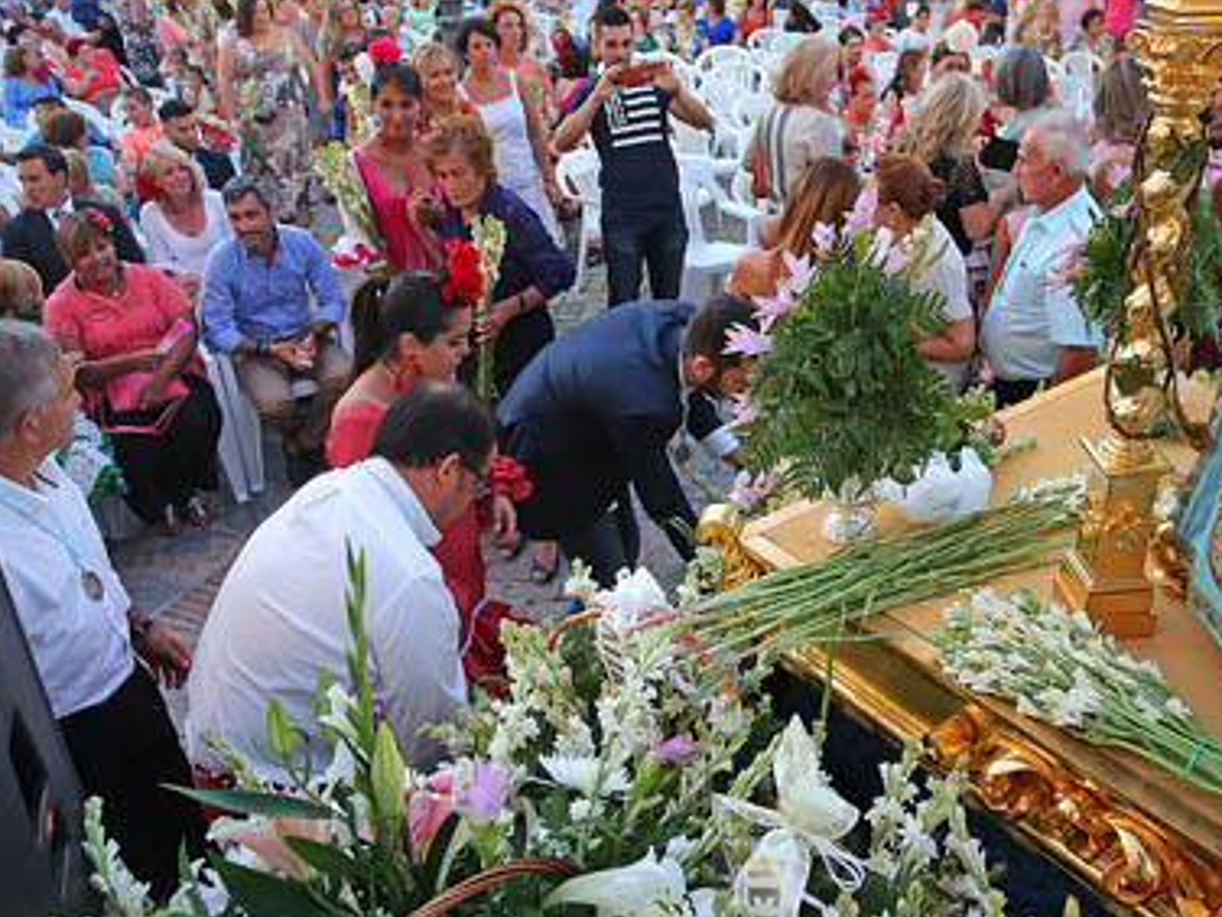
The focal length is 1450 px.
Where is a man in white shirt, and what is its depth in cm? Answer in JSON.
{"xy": [313, 593], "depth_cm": 235.0}
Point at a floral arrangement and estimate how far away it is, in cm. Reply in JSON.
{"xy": [843, 369], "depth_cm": 211.9}
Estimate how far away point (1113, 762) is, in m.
1.775
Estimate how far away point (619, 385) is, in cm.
333.6
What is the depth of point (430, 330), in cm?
337.6
